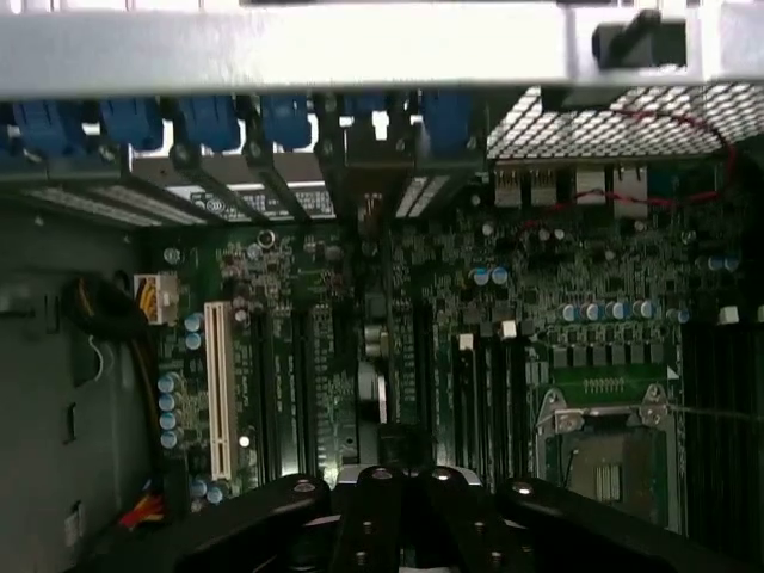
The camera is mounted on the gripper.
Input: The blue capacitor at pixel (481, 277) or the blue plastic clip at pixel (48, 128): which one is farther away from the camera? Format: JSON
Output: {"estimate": "blue capacitor"}
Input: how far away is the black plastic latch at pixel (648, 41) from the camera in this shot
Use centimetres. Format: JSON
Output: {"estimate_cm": 9.5}
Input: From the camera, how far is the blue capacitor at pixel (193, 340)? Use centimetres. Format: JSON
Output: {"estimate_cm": 23.1}
